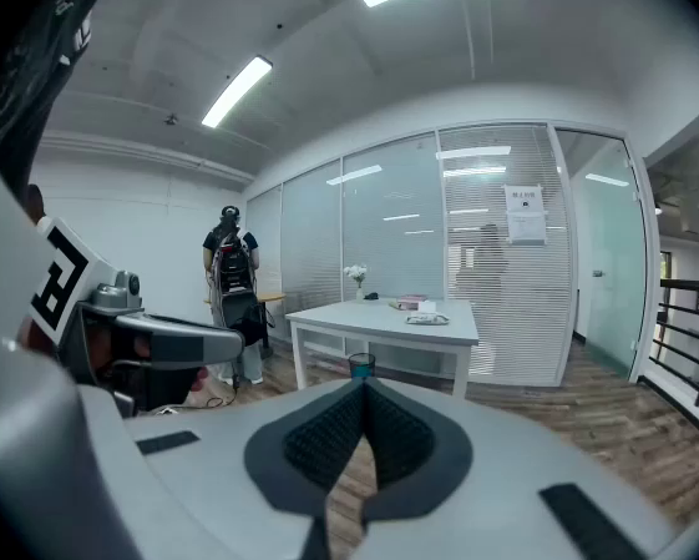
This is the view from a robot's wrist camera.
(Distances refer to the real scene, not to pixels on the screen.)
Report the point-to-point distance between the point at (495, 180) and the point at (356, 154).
1.52 m
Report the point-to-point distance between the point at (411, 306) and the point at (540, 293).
1.13 m
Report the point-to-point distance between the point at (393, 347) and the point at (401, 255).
0.94 m
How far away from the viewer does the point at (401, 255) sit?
1.75 m
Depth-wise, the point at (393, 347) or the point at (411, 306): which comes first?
the point at (411, 306)
